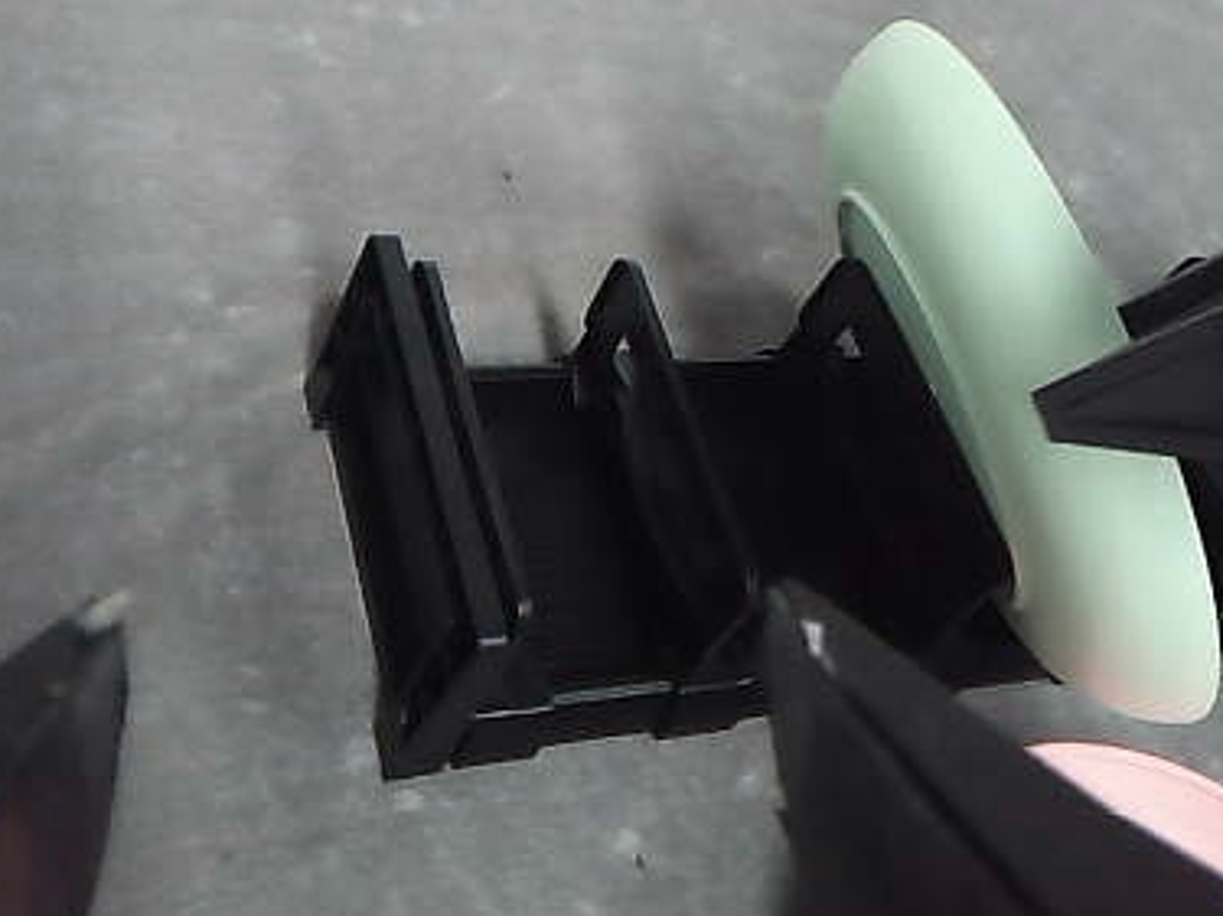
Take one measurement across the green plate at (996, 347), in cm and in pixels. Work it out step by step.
Actual span ≈ 18.4 cm
Edges: (872, 40), (1183, 722)
Apparent span = √((1183 - 872)² + (722 - 40)²) = 750 px
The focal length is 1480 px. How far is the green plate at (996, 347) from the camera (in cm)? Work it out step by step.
Distance = focal length × actual span / apparent span = 1480 × 18.4 / 750 = 36.3 cm
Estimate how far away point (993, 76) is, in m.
0.664
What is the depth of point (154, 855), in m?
0.359
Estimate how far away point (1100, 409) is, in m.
0.303
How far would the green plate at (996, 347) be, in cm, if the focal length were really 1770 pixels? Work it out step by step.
Distance = focal length × actual span / apparent span = 1770 × 18.4 / 750 = 43.4 cm
